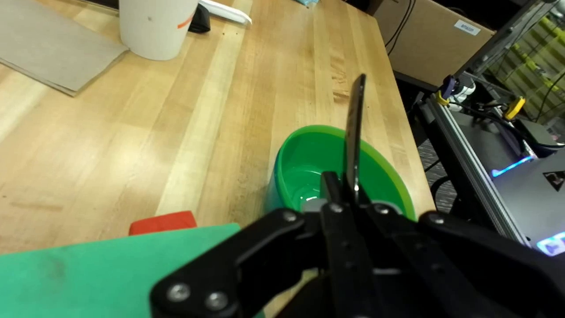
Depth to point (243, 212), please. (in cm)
26.8 centimetres.

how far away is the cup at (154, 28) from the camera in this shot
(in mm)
298 millimetres.

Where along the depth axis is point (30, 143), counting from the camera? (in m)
0.230 metres.

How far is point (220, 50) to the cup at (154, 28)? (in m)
0.105 metres.

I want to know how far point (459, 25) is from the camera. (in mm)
1105 millimetres.

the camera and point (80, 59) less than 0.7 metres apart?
Yes.

